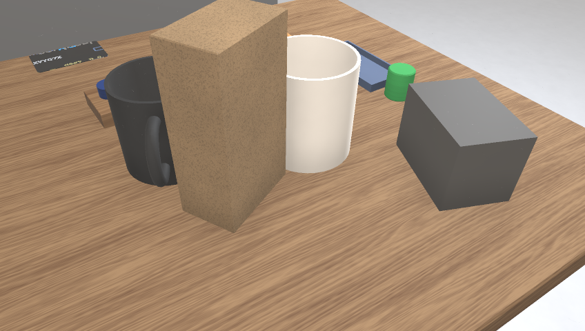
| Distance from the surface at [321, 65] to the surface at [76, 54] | 349mm |
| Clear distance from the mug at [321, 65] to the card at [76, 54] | 239mm |
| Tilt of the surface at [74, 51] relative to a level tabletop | 0° |
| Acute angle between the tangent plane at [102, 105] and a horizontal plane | 0° |
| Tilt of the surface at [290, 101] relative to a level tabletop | 90° |
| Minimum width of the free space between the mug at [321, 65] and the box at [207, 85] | 6mm |
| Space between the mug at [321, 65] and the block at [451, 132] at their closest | 47mm |
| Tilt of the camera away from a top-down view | 50° |
